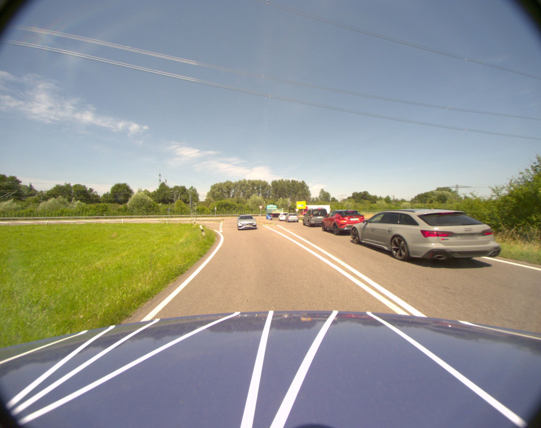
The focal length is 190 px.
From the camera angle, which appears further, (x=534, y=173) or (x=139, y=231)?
(x=139, y=231)

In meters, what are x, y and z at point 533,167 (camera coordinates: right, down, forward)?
(15.55, -2.90, 11.27)

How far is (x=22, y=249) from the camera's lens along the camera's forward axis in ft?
41.7

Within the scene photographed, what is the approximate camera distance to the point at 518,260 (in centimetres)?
530

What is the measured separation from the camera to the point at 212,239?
37.6 feet

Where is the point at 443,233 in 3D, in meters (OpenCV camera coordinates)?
(4.10, 0.41, 4.53)

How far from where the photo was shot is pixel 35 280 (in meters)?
6.65

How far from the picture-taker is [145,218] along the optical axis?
50.4 meters

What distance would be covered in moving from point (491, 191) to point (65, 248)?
28.9 meters

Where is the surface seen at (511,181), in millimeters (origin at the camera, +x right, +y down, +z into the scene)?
(15325, -2191, 12138)

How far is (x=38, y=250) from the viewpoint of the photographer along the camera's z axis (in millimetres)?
11599

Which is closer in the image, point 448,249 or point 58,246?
point 448,249

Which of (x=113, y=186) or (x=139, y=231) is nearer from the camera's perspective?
(x=139, y=231)

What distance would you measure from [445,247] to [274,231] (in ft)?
41.3

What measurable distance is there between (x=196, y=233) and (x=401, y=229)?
15.2 m

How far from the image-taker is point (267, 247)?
9304 mm

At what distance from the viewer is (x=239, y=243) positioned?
10894 millimetres

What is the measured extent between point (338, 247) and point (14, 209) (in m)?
81.3

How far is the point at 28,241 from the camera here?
15102mm

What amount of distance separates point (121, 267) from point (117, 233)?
1768 cm

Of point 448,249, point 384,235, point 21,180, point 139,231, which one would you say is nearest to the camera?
point 448,249

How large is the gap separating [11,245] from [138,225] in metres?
19.4

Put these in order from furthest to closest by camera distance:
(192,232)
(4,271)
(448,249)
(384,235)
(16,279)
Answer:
(192,232), (4,271), (16,279), (384,235), (448,249)
